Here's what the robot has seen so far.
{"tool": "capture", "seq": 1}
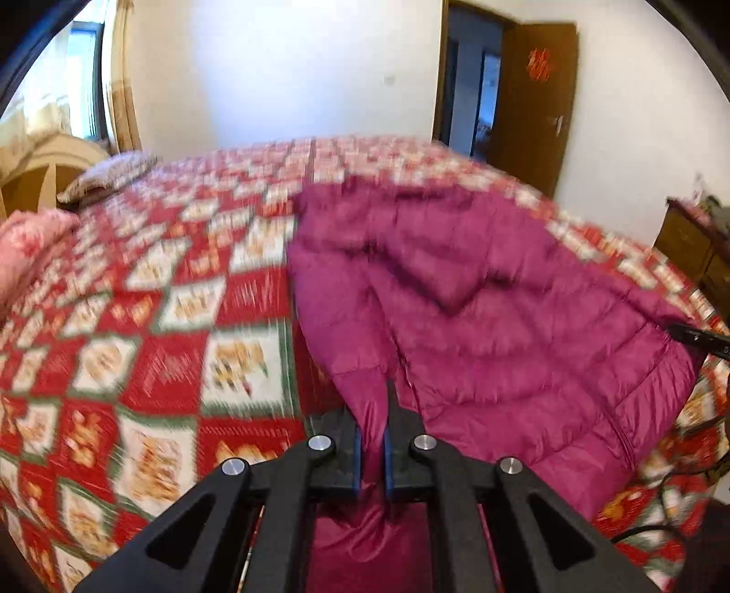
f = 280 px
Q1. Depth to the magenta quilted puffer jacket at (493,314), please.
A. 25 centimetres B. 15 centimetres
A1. A. 25 centimetres

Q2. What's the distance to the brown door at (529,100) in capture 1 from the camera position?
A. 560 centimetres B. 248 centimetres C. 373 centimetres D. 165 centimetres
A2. D. 165 centimetres

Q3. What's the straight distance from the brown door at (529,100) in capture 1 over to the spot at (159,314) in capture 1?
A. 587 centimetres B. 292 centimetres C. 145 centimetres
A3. B. 292 centimetres

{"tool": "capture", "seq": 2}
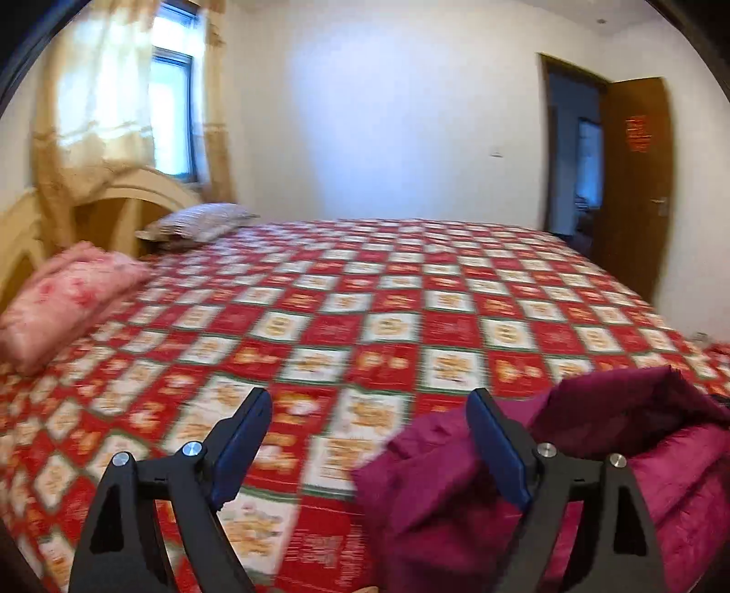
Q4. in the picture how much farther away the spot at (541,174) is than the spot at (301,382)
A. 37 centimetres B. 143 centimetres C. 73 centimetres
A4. B. 143 centimetres

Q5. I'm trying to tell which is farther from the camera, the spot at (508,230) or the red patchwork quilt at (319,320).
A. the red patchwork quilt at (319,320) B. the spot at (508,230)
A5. B. the spot at (508,230)

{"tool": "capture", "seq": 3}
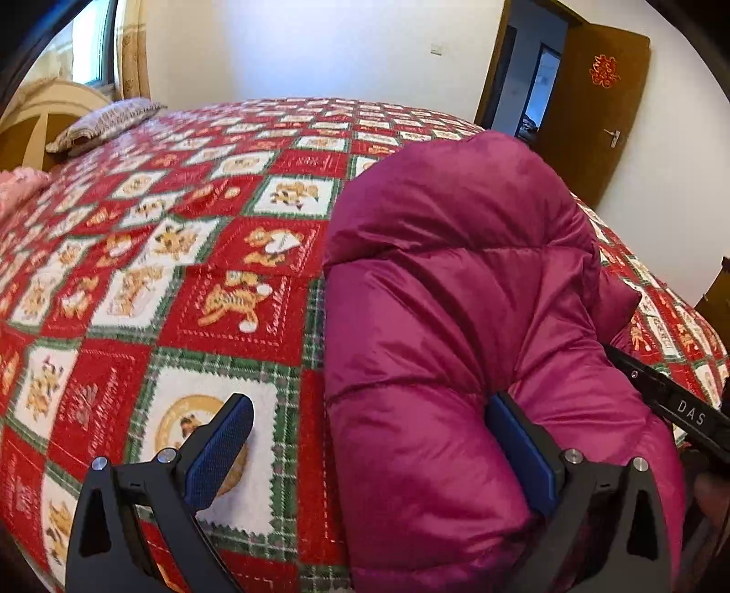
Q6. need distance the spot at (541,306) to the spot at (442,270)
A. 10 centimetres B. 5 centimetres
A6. B. 5 centimetres

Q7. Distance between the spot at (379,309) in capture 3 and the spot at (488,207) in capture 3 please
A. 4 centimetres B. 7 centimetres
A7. B. 7 centimetres

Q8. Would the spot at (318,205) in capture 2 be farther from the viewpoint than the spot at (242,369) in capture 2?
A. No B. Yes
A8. B. Yes

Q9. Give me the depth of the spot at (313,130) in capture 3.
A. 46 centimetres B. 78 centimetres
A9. A. 46 centimetres

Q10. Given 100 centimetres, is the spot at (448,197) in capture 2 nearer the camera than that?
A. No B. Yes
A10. A. No

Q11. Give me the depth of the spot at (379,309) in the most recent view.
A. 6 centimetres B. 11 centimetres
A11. B. 11 centimetres

